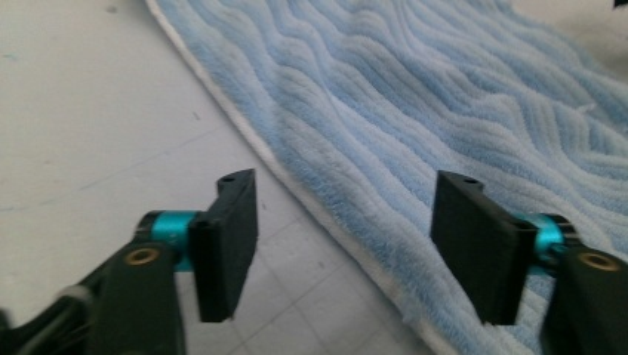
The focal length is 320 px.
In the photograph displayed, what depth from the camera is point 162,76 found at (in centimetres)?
16.2

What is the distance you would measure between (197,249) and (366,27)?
196 millimetres

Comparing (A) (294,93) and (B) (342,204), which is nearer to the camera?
(B) (342,204)

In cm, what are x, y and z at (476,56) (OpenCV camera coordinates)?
(10.8, -8.0, 21.2)

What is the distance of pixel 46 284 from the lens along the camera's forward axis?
10.2cm

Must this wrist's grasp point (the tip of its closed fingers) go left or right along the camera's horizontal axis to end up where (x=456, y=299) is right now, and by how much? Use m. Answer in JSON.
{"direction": "right", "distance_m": 0.043}

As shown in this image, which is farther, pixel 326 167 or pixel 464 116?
pixel 464 116

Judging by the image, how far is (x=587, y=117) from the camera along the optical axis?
0.611 feet

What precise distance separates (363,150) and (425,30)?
0.127 meters

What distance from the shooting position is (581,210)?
148mm

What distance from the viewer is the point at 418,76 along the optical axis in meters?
0.191

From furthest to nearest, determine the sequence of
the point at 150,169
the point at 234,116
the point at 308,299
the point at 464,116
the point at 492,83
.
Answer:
the point at 492,83 > the point at 464,116 > the point at 234,116 > the point at 150,169 > the point at 308,299

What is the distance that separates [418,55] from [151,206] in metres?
0.176

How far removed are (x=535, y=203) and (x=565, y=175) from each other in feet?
0.098

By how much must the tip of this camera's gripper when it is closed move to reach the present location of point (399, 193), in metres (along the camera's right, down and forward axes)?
(0.028, -0.001, 0.028)

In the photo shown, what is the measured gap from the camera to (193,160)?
136 mm

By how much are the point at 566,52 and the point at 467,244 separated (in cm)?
23.6

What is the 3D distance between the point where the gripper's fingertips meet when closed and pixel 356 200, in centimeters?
2.4

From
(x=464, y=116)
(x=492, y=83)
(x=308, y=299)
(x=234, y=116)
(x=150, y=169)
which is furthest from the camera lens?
(x=492, y=83)

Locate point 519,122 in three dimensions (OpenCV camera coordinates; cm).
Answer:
(11.4, -3.1, 17.8)

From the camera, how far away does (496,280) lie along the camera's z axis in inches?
2.77

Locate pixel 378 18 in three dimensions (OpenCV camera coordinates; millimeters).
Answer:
(45, -111, 224)

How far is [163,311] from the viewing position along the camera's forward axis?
50mm

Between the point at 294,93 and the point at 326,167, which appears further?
the point at 294,93

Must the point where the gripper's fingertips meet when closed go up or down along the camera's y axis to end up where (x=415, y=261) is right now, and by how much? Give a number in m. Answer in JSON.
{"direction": "down", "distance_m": 0.025}

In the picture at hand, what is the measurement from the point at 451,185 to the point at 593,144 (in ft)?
0.465

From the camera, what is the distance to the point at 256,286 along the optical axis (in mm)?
111
